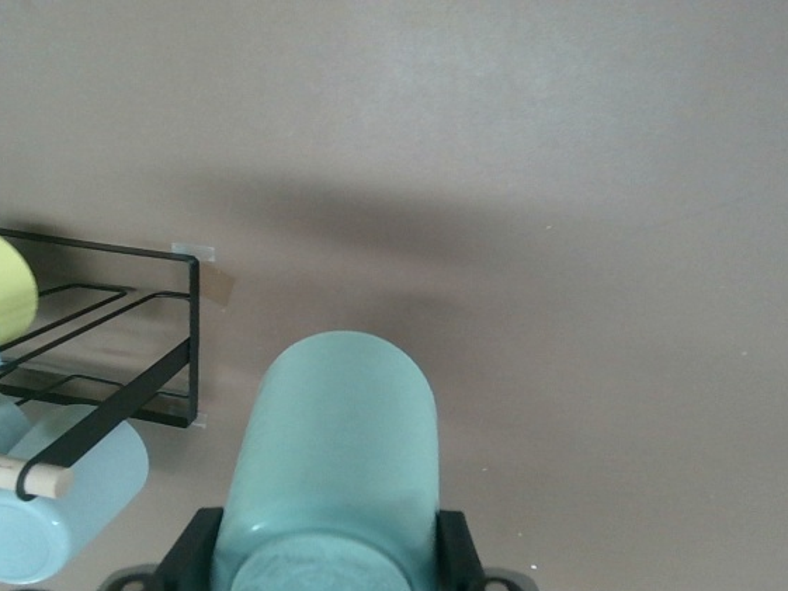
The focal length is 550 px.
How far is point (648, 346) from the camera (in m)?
0.37
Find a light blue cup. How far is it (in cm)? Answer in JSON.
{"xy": [325, 576], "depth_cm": 12.7}
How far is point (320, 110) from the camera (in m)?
0.34
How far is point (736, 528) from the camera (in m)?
0.41
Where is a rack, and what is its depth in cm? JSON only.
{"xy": [115, 396], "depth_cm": 29.9}
